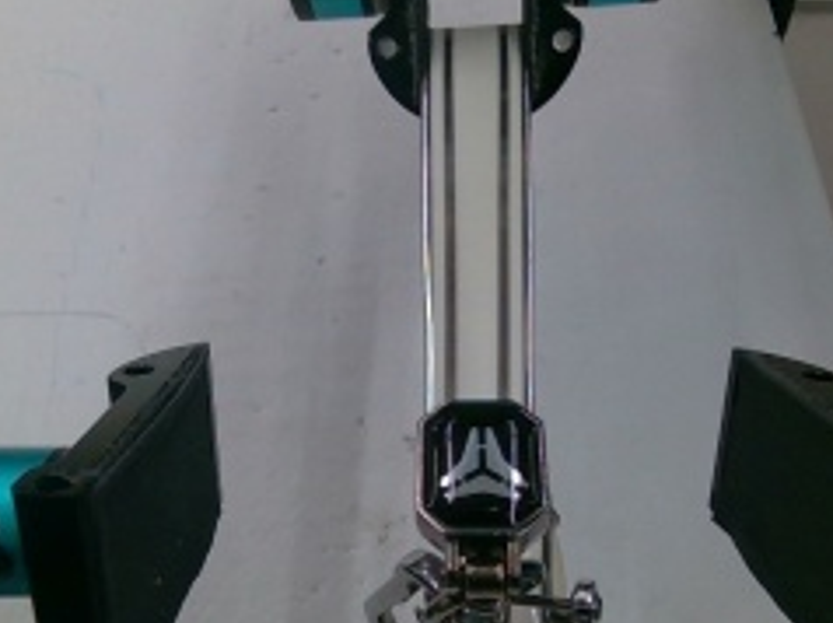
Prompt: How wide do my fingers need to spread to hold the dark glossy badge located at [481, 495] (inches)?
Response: approximately 0.6 in

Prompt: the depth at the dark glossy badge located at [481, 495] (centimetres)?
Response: approximately 9.6 cm

